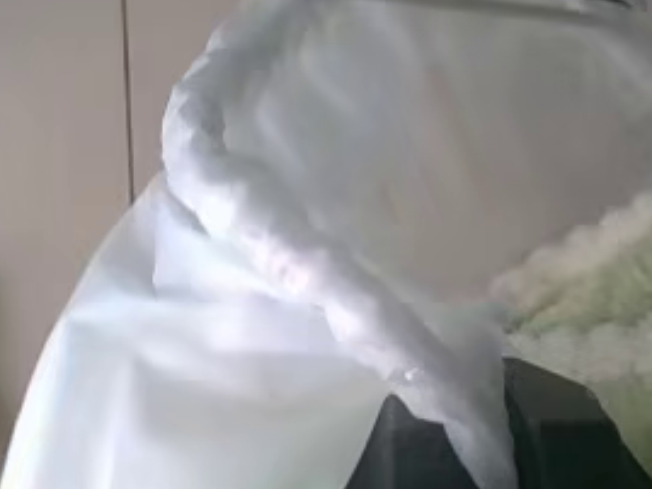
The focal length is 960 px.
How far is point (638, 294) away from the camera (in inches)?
4.41

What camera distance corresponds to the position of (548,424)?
73 millimetres

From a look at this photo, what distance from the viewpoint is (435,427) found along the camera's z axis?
74 mm

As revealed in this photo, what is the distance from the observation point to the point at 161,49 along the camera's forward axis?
13.73 inches

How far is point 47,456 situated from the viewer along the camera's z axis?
142 millimetres

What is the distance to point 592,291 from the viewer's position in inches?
4.59

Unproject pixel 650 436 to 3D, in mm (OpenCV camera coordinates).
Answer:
(34, 20, 98)

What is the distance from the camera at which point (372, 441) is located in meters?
0.074

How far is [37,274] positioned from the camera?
31.0 cm

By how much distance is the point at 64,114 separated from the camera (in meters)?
0.346
